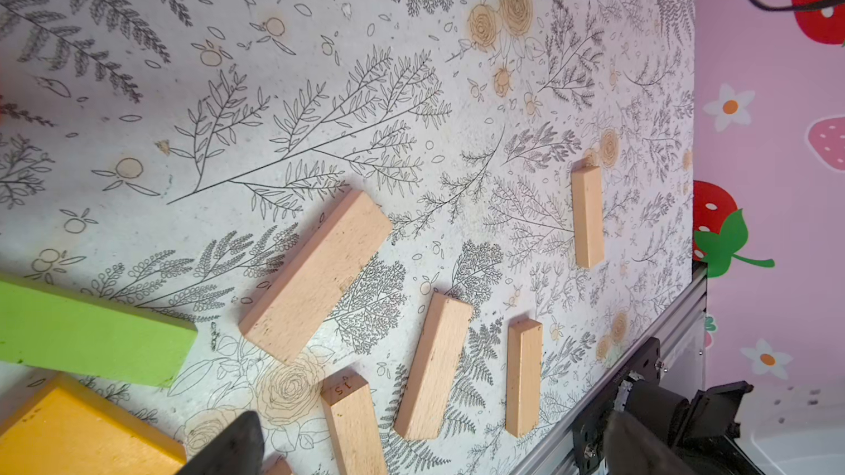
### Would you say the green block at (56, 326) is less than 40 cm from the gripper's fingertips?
Yep.

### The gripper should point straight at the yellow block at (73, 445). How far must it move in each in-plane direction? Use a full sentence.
The gripper is lined up with the yellow block at (73, 445) once it moves 13.8 cm to the left and 4.8 cm down.

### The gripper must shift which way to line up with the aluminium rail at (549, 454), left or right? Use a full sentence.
The aluminium rail at (549, 454) lies to the gripper's right.

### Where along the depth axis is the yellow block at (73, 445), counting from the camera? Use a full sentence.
Relative to the camera, the yellow block at (73, 445) sits at a depth of 14.1 cm.

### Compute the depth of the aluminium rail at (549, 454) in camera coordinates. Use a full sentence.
The camera is separated from the aluminium rail at (549, 454) by 37.4 cm.

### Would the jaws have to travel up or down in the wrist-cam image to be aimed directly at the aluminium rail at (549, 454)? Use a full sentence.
Aiming the end effector at the aluminium rail at (549, 454) requires, in the camera image, a move down.

